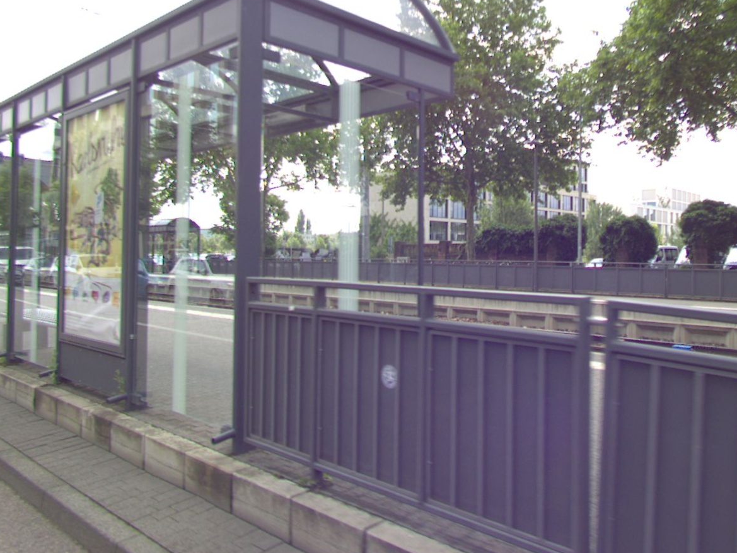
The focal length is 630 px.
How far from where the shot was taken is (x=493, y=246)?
42.4 metres

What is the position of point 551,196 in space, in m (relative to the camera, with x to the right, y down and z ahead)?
(10.53, -4.46, 35.04)

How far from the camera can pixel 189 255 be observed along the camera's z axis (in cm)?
401

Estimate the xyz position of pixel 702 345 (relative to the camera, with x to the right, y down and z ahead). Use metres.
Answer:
(6.39, 1.32, 11.54)

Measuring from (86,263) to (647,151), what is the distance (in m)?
31.9

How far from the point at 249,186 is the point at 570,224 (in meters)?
37.6

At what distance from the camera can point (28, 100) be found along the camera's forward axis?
617 centimetres

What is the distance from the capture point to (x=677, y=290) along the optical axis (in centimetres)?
1601

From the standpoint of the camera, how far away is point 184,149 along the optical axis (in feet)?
13.2

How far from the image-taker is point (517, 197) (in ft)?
92.6

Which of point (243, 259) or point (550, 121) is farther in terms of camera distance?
point (550, 121)

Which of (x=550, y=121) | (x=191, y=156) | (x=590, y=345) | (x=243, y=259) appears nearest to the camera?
(x=243, y=259)

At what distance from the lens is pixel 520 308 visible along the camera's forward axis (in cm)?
1476

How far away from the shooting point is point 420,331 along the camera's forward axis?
1391 cm

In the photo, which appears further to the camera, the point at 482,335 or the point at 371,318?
the point at 371,318

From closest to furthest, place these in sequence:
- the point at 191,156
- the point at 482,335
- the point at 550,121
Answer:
the point at 191,156 < the point at 482,335 < the point at 550,121

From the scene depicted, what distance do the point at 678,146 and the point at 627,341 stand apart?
15.5 metres

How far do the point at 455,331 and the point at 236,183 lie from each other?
12.0 m

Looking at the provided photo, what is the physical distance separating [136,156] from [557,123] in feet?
91.9

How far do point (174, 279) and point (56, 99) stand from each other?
2.59m

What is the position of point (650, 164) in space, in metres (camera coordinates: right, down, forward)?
(12.40, -4.77, 26.27)

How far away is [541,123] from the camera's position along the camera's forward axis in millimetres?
29387

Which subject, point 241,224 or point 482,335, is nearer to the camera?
point 241,224
